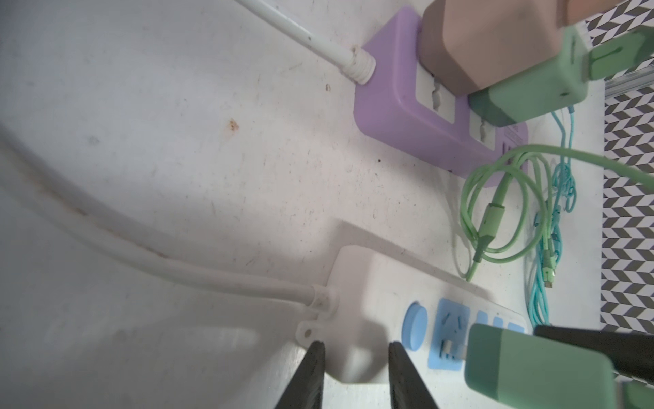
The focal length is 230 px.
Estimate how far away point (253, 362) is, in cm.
9.5
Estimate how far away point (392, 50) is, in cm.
10.5
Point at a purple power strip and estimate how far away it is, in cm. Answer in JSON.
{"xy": [407, 116], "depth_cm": 11.1}
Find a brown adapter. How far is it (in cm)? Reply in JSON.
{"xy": [496, 43], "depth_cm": 9.4}
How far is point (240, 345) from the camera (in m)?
0.092
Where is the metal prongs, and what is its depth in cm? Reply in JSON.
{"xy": [450, 346], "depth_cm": 11.6}
